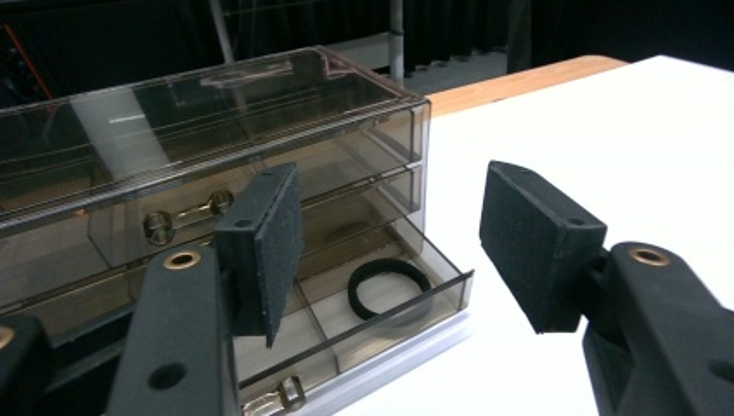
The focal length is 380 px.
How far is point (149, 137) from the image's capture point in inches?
8.78

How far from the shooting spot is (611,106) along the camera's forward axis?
1.364ft

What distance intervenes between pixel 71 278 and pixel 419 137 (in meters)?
0.162

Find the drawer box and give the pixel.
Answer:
[262, 141]

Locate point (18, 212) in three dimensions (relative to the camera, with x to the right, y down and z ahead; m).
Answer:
(-0.117, 0.002, 0.126)

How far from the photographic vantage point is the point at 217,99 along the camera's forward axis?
9.56 inches

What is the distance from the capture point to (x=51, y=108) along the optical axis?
0.205 m

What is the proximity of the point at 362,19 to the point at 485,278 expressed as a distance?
192.3 cm

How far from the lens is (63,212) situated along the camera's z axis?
0.420 feet

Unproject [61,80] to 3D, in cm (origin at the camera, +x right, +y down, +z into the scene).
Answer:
(-124.2, -51.7, 151.9)

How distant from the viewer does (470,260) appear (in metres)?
0.239

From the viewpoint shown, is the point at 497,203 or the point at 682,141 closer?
the point at 497,203

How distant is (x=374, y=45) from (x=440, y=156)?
144.2 cm

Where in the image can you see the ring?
[390,288]

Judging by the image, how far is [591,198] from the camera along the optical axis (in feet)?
0.927

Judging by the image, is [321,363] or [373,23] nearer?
[321,363]

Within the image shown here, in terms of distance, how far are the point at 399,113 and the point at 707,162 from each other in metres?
0.306

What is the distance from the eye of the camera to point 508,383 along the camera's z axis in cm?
17.3

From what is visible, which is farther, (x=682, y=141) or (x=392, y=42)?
(x=392, y=42)
